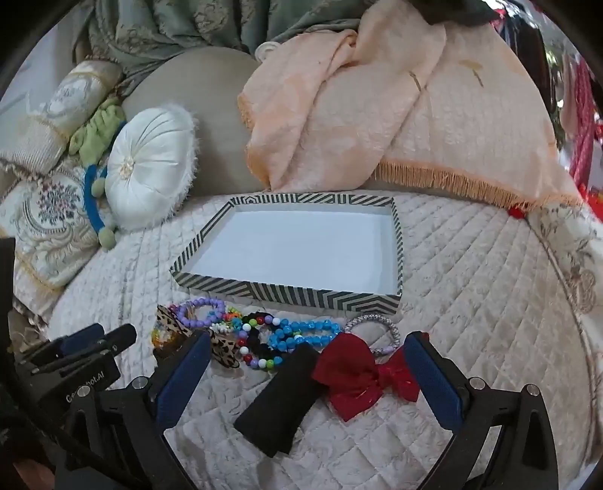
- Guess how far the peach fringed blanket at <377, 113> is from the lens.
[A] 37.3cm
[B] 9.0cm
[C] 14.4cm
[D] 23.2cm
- [A] 37.3cm
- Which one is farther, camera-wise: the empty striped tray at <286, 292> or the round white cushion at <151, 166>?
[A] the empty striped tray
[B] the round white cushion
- [B] the round white cushion
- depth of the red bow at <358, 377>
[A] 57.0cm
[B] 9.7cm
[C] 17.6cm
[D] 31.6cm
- [C] 17.6cm
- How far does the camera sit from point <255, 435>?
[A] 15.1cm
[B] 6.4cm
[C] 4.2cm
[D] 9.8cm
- [A] 15.1cm
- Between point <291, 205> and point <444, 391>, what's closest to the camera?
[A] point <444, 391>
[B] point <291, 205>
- [A] point <444, 391>
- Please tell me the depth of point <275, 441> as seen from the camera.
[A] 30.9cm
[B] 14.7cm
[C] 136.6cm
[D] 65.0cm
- [B] 14.7cm
